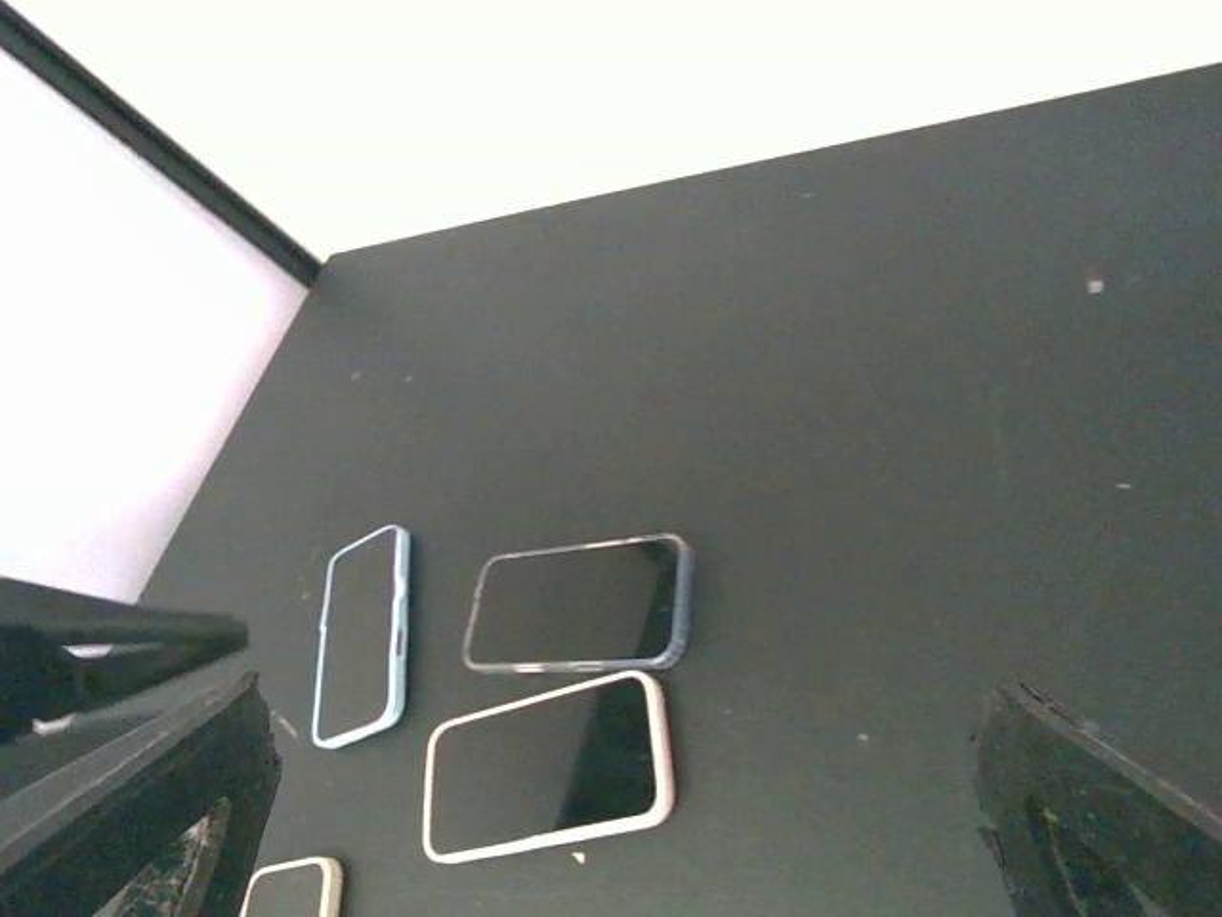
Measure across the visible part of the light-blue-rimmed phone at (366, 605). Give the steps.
Real size ≈ 15.4 cm
Edge pixels: (356, 741), (372, 531)
Size in the image = √((372 - 356)² + (741 - 531)²) = 211 px
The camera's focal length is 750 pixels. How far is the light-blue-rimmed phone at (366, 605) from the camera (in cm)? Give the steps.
Depth = focal length × real size / size in the image = 750 × 15.4 / 211 = 54.7 cm
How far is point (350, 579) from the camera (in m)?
0.56
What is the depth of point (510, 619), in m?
0.46
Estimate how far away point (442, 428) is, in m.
0.61
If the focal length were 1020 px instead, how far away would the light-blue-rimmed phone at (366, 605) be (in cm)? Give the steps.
Depth = focal length × real size / size in the image = 1020 × 15.4 / 211 = 74.4 cm
